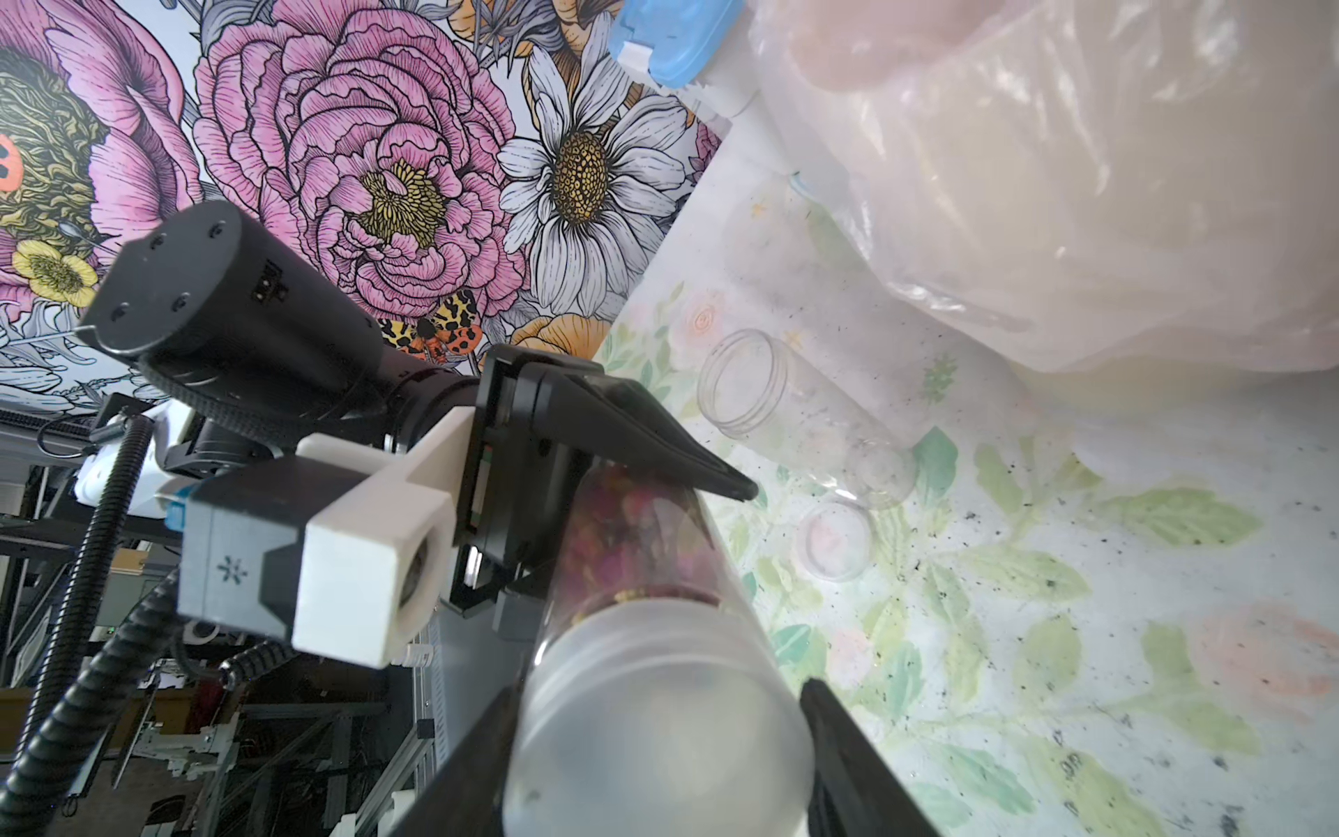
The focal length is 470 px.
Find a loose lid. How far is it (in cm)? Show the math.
Position in the image: (832, 541)
Opposite edges: (796, 540), (874, 540)
Span in pixels = 874 - 796 = 78 px
Physical span ≈ 6.0 cm
Depth = focal length × physical span / span in pixels = 470 × 6.0 / 78 = 36.2 cm
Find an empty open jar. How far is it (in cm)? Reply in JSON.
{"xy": [789, 413], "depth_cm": 24.3}
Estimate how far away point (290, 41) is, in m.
0.46
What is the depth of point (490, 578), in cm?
18.2
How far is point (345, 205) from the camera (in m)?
0.54
